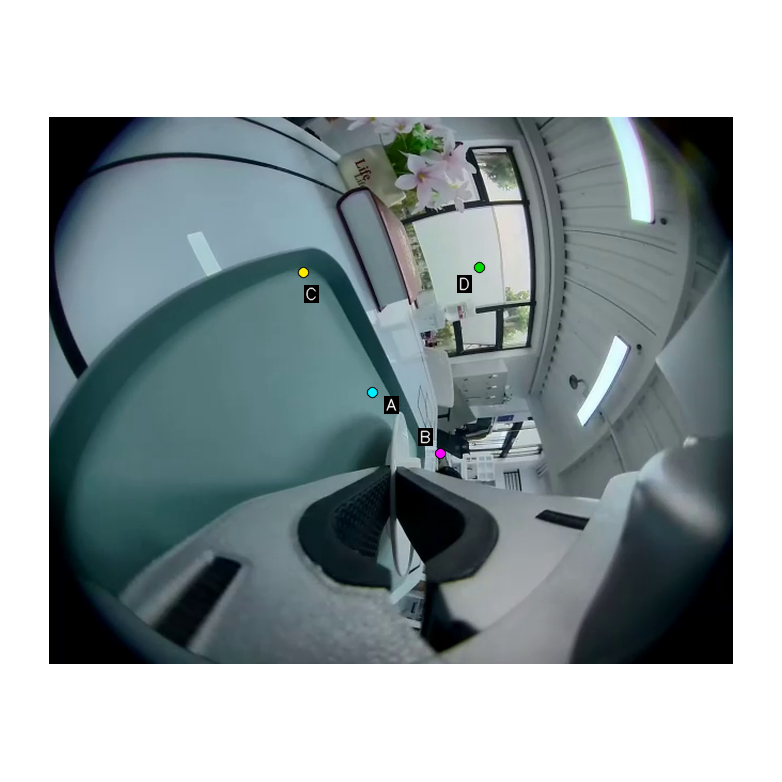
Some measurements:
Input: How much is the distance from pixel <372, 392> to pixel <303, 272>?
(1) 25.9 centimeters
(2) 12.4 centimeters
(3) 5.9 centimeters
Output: 2
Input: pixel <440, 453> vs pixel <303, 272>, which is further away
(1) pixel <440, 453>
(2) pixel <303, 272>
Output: 1
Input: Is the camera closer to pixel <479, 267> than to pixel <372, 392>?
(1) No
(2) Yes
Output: 1
